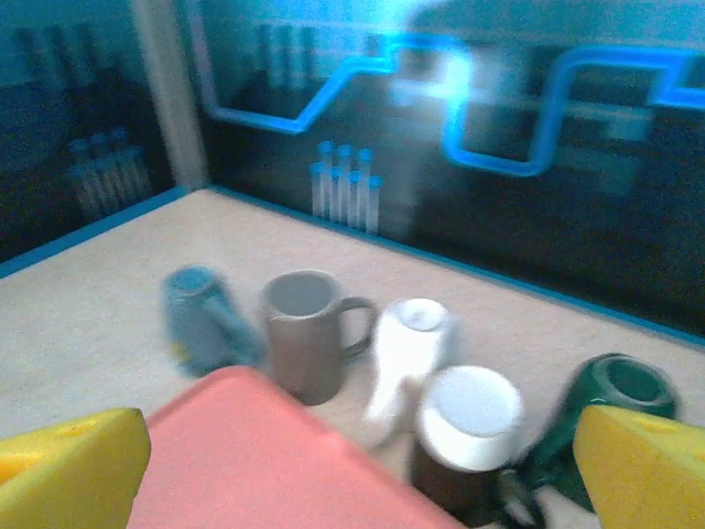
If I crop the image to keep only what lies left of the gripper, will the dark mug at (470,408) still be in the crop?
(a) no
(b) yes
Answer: a
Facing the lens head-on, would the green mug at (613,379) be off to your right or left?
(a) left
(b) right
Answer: a
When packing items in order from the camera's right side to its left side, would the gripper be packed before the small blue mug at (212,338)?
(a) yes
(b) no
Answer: a
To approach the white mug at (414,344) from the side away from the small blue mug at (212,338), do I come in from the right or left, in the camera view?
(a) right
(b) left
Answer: a
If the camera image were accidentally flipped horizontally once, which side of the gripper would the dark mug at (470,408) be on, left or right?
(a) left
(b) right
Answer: a
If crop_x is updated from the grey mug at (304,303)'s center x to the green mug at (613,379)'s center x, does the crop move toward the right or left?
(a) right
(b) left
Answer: a
